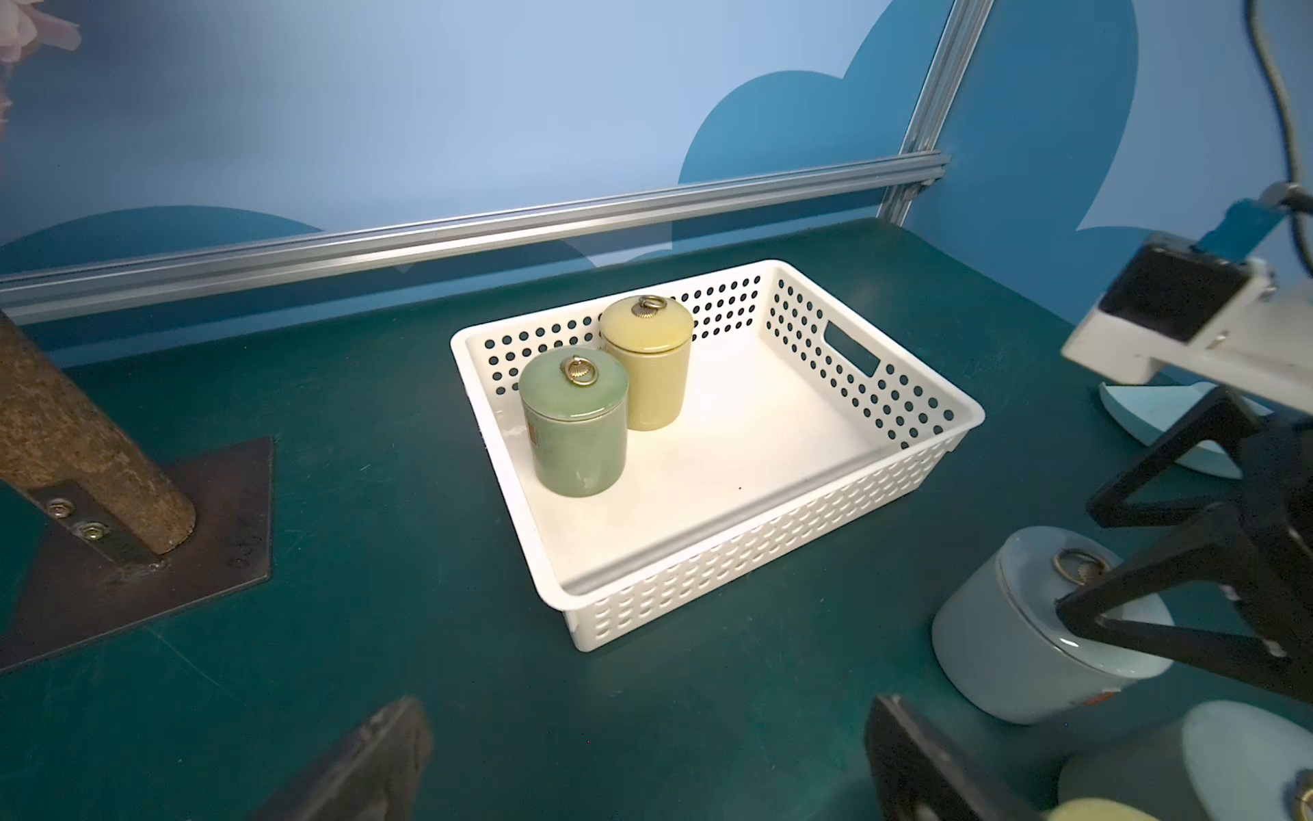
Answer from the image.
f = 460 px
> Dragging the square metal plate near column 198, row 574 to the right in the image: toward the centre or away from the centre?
toward the centre
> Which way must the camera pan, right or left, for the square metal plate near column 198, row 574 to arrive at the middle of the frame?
left
